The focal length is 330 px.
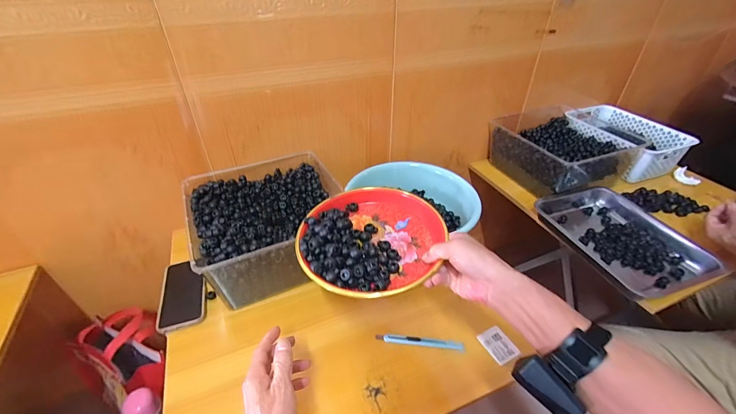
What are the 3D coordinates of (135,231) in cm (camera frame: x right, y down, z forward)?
(-51.2, 5.3, 73.9)

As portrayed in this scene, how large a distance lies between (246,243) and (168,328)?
19.3 centimetres

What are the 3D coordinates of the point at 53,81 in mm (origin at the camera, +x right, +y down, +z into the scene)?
(-501, -200, 532)

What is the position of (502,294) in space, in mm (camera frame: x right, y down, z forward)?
(160, 104, 397)

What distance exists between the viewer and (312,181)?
0.767m

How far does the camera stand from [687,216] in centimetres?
78.5

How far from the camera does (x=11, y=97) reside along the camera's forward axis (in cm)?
52.7

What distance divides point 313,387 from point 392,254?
25.3cm

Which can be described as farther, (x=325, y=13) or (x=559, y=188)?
(x=559, y=188)

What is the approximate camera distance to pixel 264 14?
1.936 feet

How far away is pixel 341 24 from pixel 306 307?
534 mm

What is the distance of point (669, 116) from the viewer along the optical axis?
1202 millimetres

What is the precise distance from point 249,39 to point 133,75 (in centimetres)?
20.4

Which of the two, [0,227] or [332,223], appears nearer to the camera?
[332,223]

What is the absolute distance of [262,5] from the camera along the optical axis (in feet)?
1.909

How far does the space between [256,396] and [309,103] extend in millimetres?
560

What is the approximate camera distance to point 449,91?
0.838 metres

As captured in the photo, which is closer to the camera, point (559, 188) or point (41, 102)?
point (41, 102)

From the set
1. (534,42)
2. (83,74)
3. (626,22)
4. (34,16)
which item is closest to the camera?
(34,16)

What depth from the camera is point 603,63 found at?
3.353 ft

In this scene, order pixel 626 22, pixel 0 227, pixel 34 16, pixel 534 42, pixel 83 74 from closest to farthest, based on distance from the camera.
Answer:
pixel 34 16 < pixel 83 74 < pixel 0 227 < pixel 534 42 < pixel 626 22

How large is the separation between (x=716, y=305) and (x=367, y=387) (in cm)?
95.6

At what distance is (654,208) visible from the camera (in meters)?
0.820
